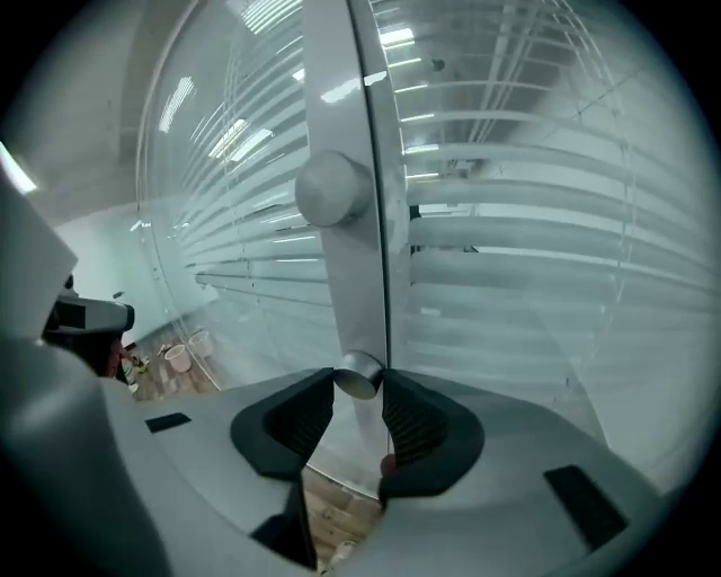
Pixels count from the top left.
how far away is the spot at 375,389 from the camera in this shot
Report lengths in millimetres. Reply in plain English.
Answer: The scene depth at the spot at 375,389 is 97 mm.
Quick one: depth of the small silver knob at pixel 359,375? Report lengths in millimetres. Reply in plain English.
Answer: The photo places the small silver knob at pixel 359,375 at a depth of 97 mm.
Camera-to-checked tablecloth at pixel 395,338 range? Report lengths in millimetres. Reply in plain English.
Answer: This image doesn't seem to have a checked tablecloth in it.
